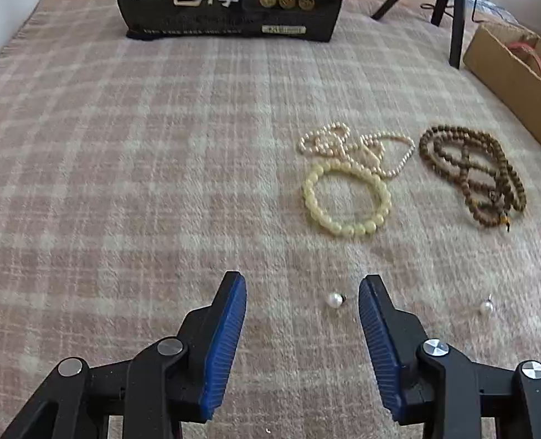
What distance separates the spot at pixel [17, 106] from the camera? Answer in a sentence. That's 24.5 centimeters.
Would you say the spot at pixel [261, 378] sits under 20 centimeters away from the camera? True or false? true
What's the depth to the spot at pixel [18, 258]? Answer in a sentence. The camera is 17.6 centimeters from the spot at pixel [18, 258].
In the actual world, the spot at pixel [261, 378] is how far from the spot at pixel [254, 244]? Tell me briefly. Roughly 7.6 centimeters in a straight line.
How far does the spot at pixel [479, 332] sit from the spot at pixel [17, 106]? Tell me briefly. Roughly 41.4 centimeters in a straight line.
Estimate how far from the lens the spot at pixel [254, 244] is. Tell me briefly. Roughly 19.8 centimeters from the viewpoint.
